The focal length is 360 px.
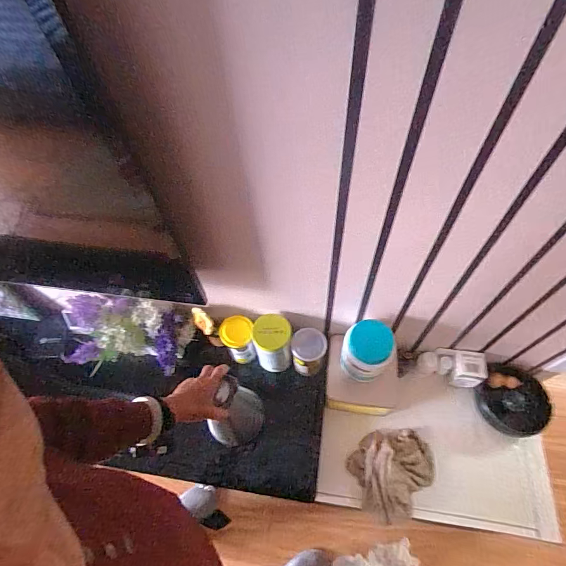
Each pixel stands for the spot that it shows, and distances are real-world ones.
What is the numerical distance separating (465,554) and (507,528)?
416 millimetres

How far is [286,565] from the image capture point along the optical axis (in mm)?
1127

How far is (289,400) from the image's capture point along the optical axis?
0.97m

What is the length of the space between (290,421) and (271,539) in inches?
20.91

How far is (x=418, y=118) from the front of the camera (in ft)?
1.45

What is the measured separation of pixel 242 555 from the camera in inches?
45.45

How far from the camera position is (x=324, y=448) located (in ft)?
3.18

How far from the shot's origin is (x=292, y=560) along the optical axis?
1135 millimetres

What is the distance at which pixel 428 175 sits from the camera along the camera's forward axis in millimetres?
514

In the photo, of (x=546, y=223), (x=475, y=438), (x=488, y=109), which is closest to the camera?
(x=488, y=109)

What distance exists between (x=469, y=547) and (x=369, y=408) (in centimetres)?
66.6

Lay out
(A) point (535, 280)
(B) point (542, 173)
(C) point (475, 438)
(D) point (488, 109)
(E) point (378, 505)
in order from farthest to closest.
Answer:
(C) point (475, 438) → (E) point (378, 505) → (A) point (535, 280) → (B) point (542, 173) → (D) point (488, 109)

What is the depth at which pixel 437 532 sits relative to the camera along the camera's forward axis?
46.47 inches

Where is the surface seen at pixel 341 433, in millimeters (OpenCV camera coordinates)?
(161, 416, 986)

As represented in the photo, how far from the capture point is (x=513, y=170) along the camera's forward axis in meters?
0.46

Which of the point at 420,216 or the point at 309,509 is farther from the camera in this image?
the point at 309,509

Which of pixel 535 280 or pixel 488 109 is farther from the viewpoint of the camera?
pixel 535 280

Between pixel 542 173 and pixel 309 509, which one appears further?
pixel 309 509

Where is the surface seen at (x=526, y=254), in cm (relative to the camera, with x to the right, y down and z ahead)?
(40.2, -4.7, 58.6)

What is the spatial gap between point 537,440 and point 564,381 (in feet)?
2.10

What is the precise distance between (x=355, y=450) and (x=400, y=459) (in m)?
0.12

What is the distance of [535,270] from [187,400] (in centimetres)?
66.6

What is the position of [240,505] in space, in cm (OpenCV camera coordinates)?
(-14.6, 75.9, 122.0)
